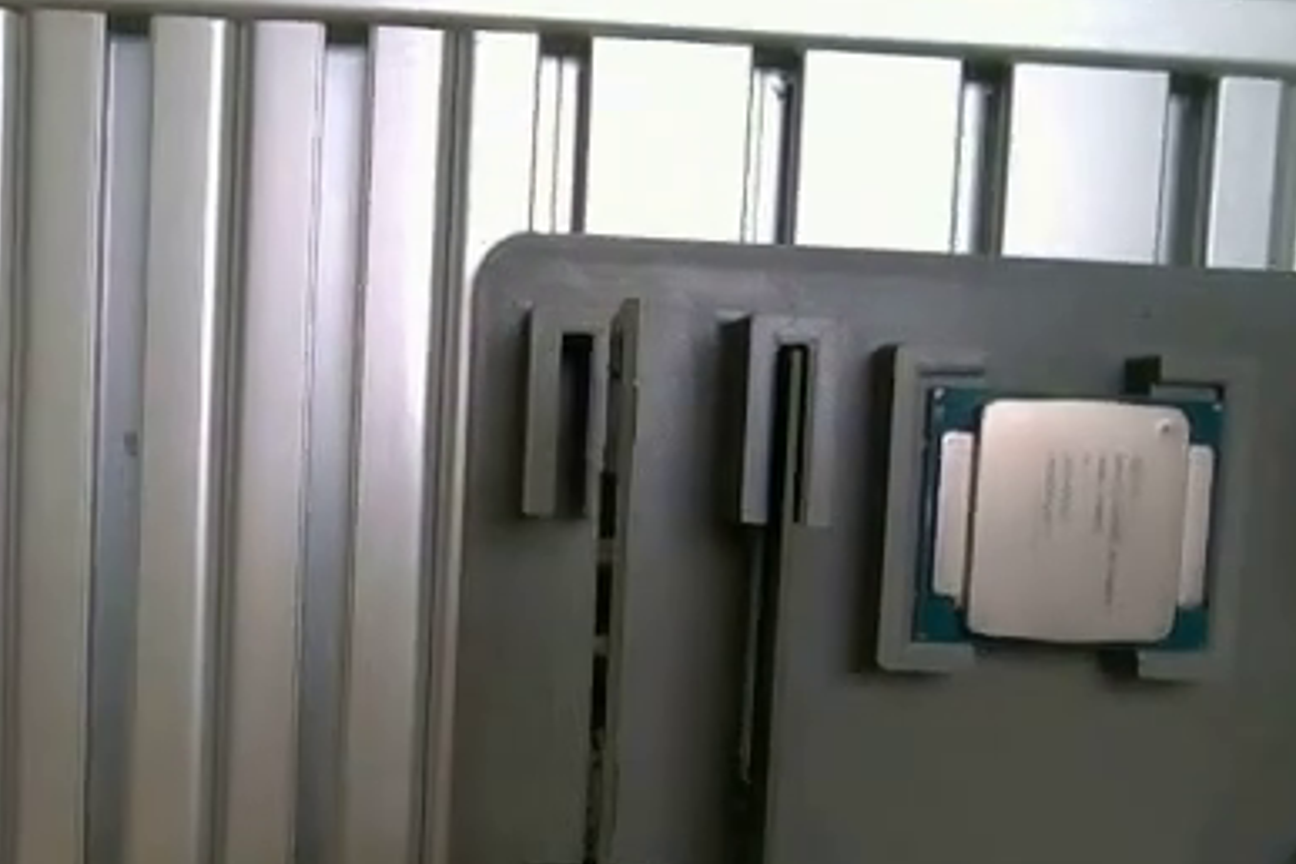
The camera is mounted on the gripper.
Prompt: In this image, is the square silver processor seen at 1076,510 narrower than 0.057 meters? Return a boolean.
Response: true

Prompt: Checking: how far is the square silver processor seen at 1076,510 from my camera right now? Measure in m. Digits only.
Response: 0.227

